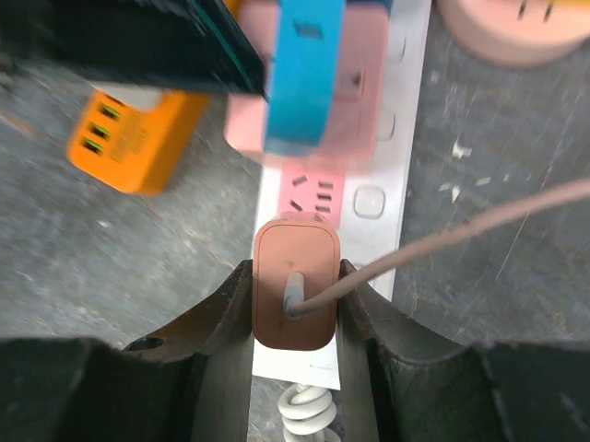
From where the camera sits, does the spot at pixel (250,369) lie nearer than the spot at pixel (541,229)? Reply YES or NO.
YES

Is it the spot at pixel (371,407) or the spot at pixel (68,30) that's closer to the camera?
The spot at pixel (371,407), by the look of it.

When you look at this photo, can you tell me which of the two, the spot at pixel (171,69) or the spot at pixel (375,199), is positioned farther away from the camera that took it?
I think the spot at pixel (375,199).

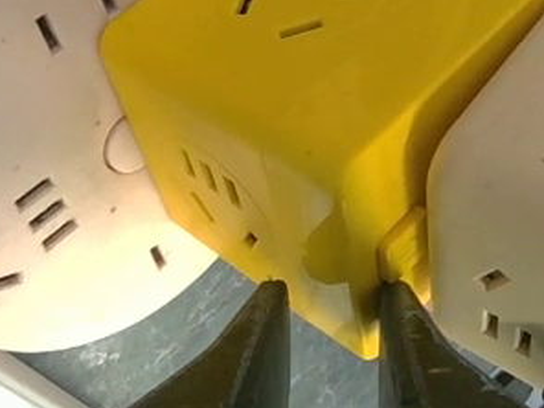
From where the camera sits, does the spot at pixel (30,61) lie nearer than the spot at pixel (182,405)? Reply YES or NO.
NO

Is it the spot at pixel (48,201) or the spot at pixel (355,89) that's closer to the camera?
The spot at pixel (355,89), by the look of it.

